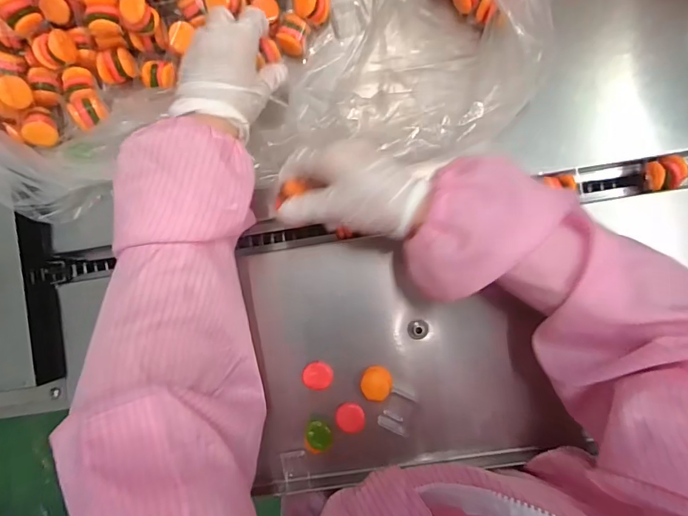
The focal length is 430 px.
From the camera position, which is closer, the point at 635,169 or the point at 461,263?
the point at 461,263

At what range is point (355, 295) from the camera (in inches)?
17.74

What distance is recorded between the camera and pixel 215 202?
320 mm

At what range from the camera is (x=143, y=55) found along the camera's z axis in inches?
17.32

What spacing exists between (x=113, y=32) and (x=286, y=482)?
46.7cm

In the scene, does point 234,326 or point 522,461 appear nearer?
point 234,326

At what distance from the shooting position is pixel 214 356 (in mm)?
334

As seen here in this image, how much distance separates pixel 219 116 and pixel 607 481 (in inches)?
14.79

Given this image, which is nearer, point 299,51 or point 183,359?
point 183,359

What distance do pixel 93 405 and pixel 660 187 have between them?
50.9 cm

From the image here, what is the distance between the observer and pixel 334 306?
0.448 m

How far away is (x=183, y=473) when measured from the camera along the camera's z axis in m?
0.259

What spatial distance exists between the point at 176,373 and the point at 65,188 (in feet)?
0.815

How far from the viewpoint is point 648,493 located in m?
0.255

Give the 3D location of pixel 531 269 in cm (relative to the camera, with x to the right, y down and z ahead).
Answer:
(13.9, 0.9, 32.2)

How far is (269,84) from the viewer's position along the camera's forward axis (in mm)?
380

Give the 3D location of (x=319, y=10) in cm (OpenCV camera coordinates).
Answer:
(-2.4, -24.3, 42.6)

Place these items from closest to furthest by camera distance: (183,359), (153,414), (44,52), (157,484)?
1. (157,484)
2. (153,414)
3. (183,359)
4. (44,52)

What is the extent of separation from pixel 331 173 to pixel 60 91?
314 millimetres

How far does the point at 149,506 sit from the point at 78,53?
1.373ft

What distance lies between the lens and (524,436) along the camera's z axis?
44.1 centimetres

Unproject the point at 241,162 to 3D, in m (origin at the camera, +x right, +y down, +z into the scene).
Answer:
(-0.080, -0.075, 0.341)

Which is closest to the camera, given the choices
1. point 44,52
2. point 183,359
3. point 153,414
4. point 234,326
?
point 153,414
